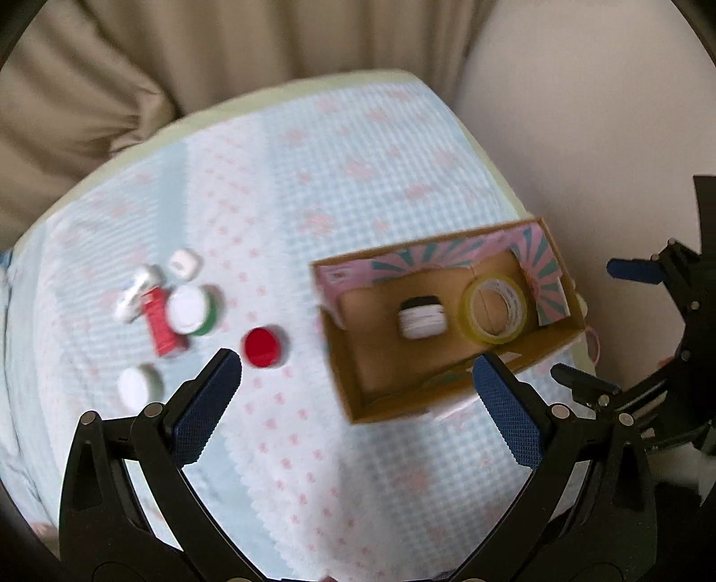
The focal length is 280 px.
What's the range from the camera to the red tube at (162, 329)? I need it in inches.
13.2 in
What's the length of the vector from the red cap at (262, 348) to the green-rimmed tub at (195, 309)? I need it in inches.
4.7 in
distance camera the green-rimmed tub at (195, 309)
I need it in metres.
0.345 m
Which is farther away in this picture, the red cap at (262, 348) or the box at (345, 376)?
the red cap
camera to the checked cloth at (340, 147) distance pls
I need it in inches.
19.6 in
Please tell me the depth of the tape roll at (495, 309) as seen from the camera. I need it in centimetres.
39.1 cm
